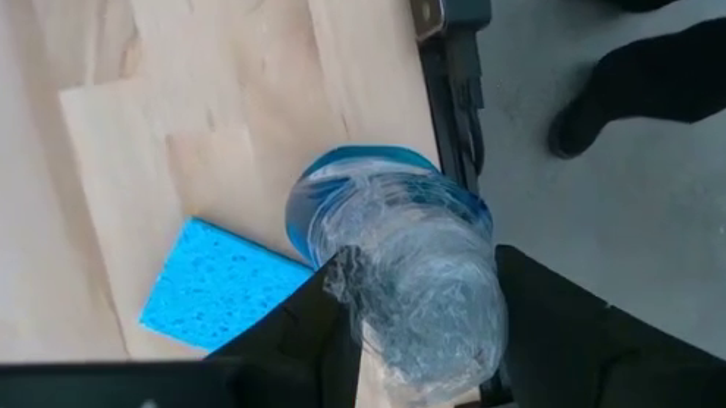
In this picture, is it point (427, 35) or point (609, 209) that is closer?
point (427, 35)

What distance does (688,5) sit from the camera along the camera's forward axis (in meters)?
1.152

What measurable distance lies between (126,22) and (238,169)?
9.6cm

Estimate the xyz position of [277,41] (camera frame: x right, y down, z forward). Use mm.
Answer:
(-47, -90, 263)

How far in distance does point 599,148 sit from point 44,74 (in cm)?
120.5

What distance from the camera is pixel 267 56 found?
0.864ft

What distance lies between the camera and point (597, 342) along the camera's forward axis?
2.44 inches

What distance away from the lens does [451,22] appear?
0.222 m

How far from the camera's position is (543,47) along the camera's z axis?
44.32 inches

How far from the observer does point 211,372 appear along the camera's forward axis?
0.036m

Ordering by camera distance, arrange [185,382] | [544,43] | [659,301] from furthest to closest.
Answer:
1. [659,301]
2. [544,43]
3. [185,382]

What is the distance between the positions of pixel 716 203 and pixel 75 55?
149.3 centimetres

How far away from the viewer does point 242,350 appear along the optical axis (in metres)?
0.063

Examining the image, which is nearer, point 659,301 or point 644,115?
point 644,115

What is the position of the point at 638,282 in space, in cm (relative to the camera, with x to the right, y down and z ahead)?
(74.3, 21.2, 124.2)

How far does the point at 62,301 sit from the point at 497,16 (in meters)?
1.091

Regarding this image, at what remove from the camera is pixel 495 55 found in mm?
1117

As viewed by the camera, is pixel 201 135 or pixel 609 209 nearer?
pixel 201 135

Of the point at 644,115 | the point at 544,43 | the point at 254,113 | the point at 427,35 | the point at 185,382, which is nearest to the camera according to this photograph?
the point at 185,382

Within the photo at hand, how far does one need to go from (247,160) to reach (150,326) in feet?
0.337

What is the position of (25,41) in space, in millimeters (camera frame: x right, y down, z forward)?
(-173, -84, 249)

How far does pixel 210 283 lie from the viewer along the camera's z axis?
26.2cm

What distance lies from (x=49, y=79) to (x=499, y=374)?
310mm
